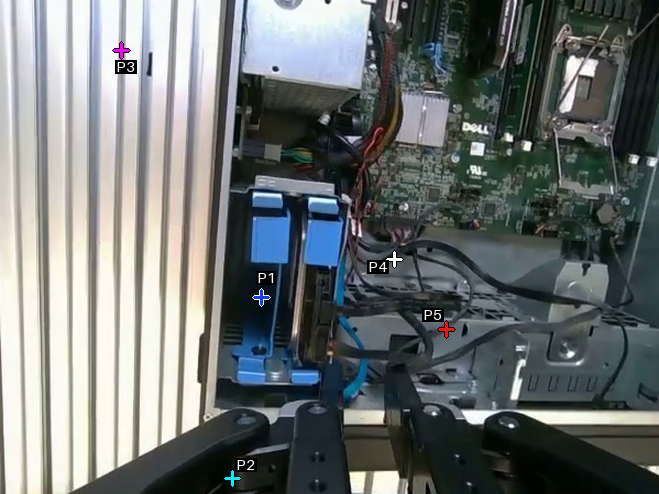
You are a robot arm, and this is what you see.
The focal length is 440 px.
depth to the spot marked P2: 9.1 centimeters
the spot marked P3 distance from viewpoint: 35.7 centimeters
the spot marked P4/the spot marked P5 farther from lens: the spot marked P4
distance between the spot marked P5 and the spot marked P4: 9.7 centimeters
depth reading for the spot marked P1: 38.6 centimeters
